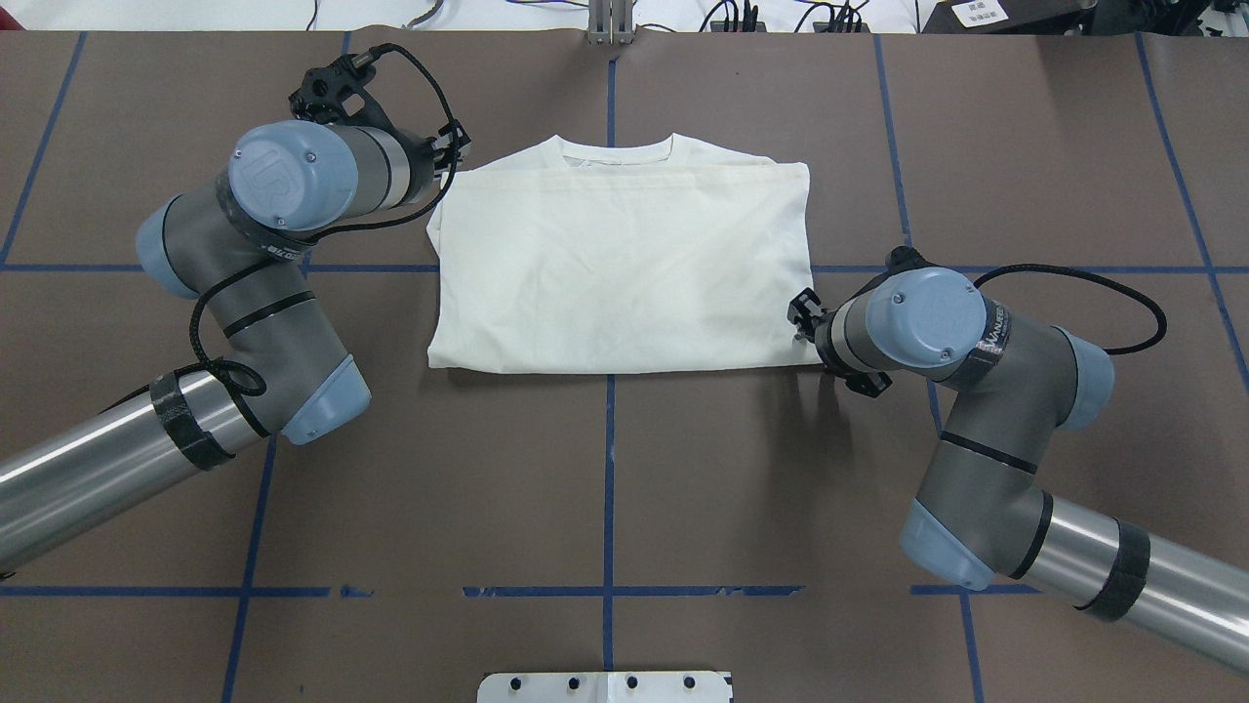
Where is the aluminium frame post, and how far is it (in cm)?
(610, 21), 99.3 cm
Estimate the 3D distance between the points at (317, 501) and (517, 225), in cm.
42.2
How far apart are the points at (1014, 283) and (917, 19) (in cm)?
57.0
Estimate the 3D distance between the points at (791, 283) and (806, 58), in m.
0.40
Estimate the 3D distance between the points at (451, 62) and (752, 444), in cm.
71.4
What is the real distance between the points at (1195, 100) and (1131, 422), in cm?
54.9
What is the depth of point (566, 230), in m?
0.91
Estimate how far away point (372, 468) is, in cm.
80.2
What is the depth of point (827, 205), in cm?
93.8
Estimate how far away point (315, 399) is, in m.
0.55
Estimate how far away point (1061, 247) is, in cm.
92.6
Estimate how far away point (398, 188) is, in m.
0.61
